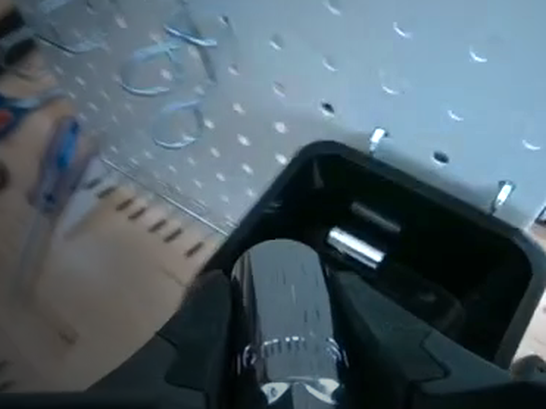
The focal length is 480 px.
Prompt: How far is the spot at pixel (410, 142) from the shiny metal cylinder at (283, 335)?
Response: About 12.7 cm apart.

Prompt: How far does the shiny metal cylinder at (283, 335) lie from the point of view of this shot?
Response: The shiny metal cylinder at (283, 335) sits about 8.0 cm away.

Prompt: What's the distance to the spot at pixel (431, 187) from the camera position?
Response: About 18.6 cm.

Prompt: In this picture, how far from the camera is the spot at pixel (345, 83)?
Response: 18.6 cm from the camera.

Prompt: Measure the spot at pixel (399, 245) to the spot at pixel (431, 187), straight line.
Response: I get 3.4 cm.

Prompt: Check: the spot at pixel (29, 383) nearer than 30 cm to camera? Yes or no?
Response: no

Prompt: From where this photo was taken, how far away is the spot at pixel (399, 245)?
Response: The camera is 20.9 cm from the spot at pixel (399, 245).

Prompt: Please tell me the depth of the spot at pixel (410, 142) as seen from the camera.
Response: It's about 18.7 cm away.

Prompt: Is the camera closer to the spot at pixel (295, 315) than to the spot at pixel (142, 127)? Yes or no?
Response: yes

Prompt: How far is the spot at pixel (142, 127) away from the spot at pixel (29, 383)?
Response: roughly 23.7 cm

